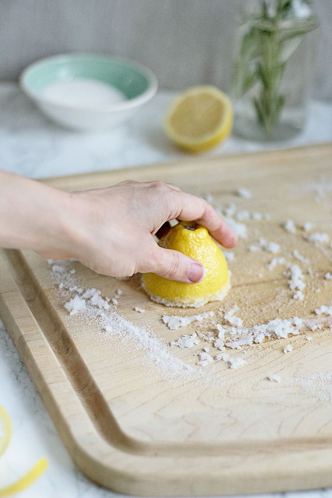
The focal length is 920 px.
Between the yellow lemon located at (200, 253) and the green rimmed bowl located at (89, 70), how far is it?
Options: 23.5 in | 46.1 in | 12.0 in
12.0 in
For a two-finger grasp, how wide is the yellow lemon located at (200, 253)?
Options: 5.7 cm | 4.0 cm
5.7 cm
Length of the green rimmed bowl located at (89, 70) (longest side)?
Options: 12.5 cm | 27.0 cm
12.5 cm
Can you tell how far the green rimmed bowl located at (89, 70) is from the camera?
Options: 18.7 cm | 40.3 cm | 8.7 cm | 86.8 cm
86.8 cm
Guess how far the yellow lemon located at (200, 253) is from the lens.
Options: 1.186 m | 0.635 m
0.635 m
